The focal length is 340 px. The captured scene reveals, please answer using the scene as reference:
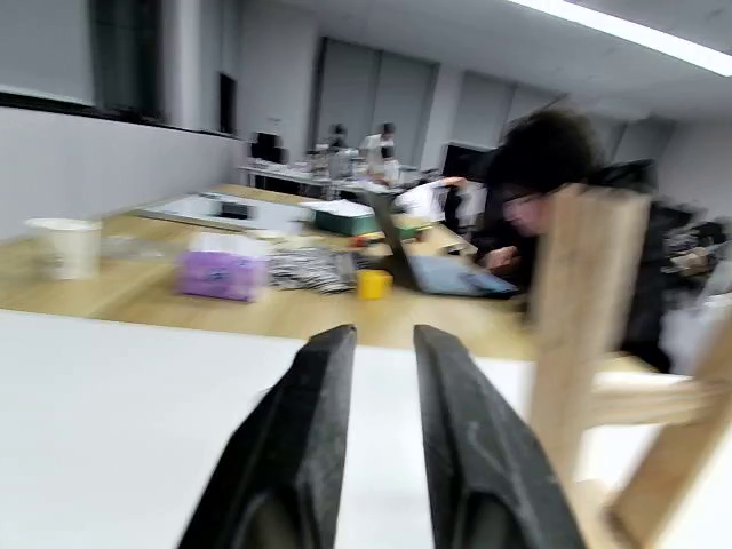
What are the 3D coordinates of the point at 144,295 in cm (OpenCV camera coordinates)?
(-33.8, -0.6, 50.9)

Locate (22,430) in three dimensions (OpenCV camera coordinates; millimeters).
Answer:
(-268, 99, 259)

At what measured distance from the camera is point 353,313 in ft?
1.88

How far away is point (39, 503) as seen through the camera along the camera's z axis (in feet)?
0.70

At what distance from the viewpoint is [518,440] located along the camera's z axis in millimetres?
61

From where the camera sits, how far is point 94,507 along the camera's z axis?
22.1cm

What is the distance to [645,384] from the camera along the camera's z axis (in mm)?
197

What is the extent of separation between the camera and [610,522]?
26.1 centimetres

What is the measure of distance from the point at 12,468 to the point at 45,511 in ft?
0.16

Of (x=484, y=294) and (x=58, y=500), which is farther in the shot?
(x=484, y=294)

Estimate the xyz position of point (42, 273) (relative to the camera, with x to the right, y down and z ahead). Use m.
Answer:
(-0.495, -0.039, 0.514)

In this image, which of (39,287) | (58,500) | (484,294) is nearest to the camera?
(58,500)

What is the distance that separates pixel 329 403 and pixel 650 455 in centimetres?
28.7

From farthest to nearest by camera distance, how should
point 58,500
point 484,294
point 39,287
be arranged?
point 484,294 > point 39,287 > point 58,500

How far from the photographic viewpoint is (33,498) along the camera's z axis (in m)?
0.22

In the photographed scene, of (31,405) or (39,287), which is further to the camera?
(39,287)

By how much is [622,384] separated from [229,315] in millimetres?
467

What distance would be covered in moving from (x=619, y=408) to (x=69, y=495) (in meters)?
0.34

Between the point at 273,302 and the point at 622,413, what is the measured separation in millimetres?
484

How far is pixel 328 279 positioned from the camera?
0.67 metres

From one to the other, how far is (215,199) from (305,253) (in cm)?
63.7

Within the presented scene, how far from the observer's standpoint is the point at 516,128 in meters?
0.76

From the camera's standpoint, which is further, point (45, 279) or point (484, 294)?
point (484, 294)
